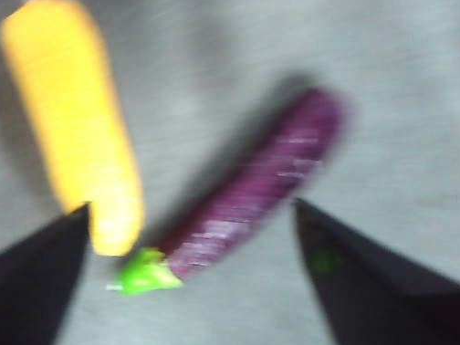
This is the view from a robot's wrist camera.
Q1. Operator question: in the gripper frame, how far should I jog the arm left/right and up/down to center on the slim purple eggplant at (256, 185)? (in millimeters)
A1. right: 35 mm / down: 40 mm

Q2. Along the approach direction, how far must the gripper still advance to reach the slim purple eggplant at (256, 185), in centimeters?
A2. 9.3 cm

